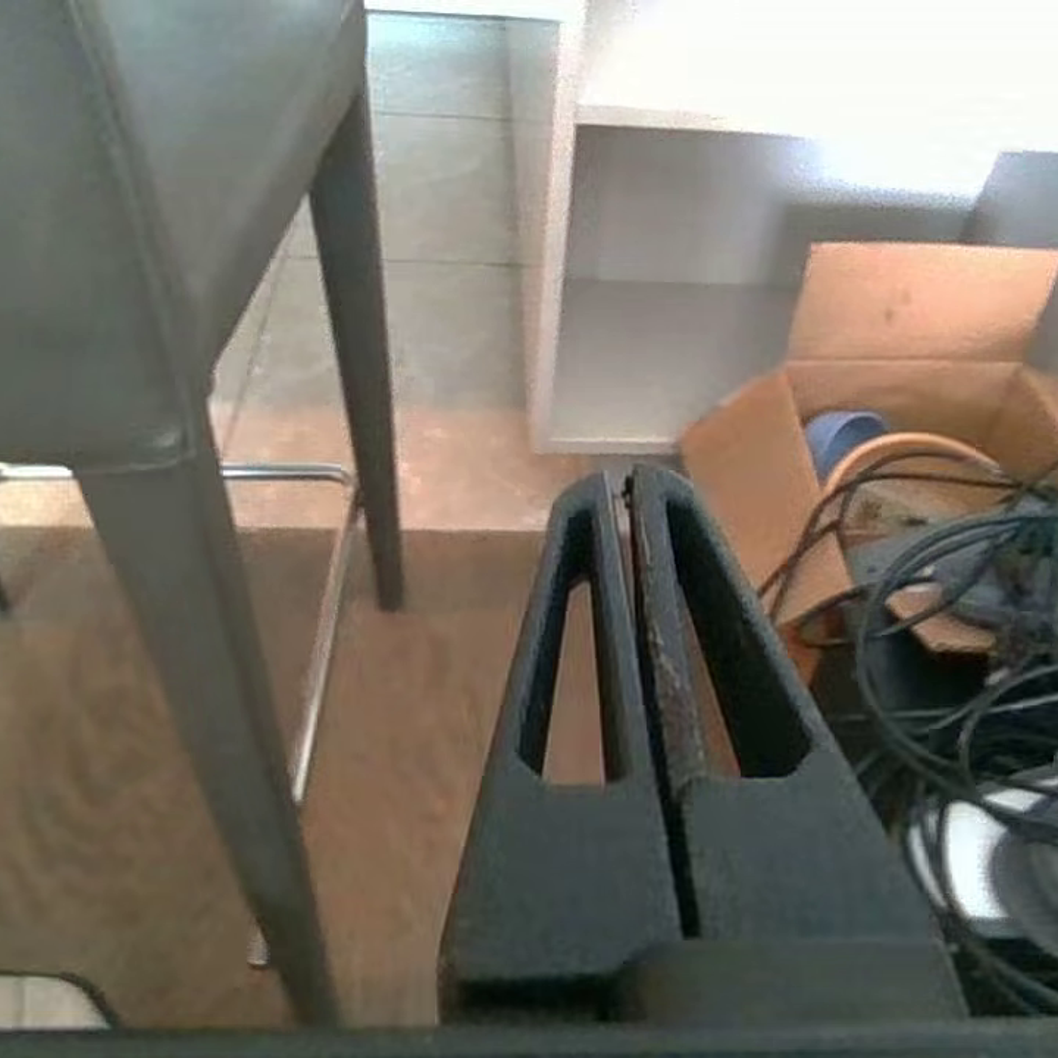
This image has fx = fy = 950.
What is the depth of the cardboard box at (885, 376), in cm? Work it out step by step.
Physical size: about 35.5 cm
Endpoints: (681, 455), (1038, 317)
Apparent size = sqrt((1038 - 681)^2 + (455 - 317)^2) = 383 px
Depth = focal length * physical size / apparent size = 950 * 35.5 / 383 = 88.1 cm
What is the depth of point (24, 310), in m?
0.263
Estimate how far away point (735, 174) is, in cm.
110.3
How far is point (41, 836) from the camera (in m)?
0.753
